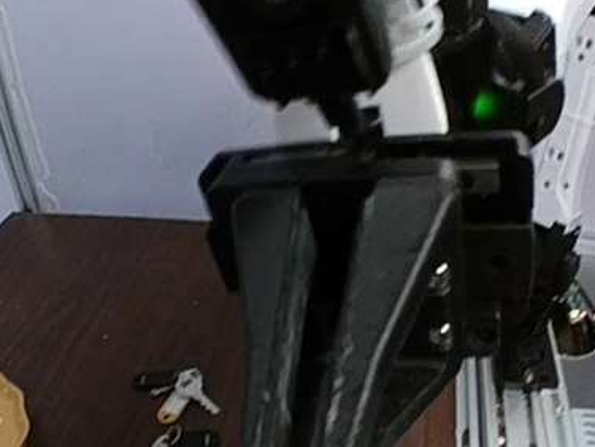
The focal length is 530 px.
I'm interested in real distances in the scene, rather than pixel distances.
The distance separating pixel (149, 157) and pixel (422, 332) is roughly 0.727 m.
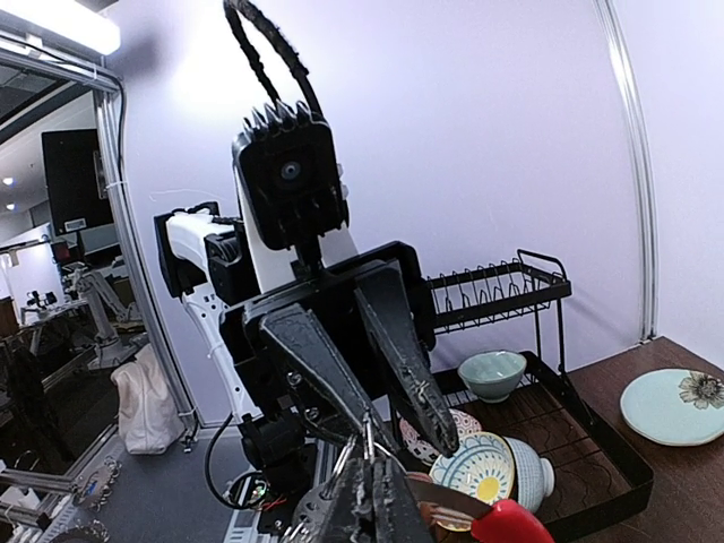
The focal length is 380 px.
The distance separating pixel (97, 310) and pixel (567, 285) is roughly 1.370 m.
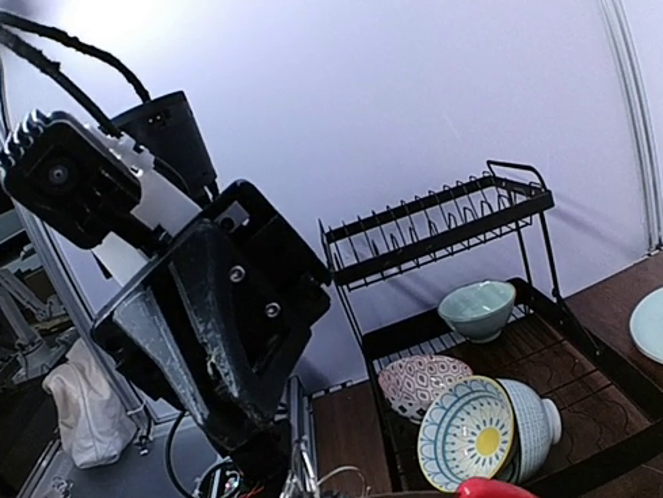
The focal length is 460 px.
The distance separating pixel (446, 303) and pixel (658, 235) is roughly 0.461 m.
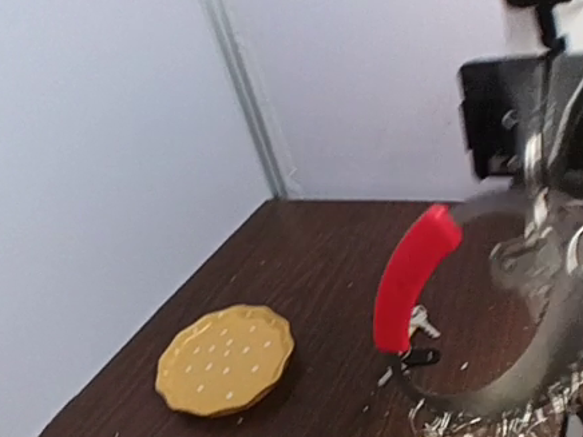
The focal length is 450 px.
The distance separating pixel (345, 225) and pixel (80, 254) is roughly 0.465 m.
